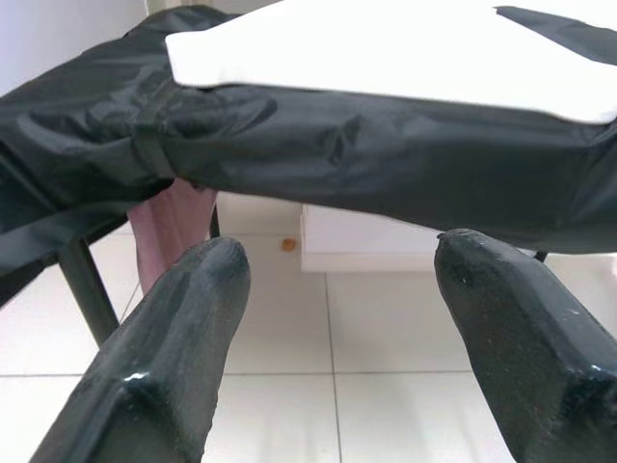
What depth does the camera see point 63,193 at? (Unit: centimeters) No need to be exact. The camera is 32 cm from point 63,193.
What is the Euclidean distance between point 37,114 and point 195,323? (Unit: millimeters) approx 333 mm
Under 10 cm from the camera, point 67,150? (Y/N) N.
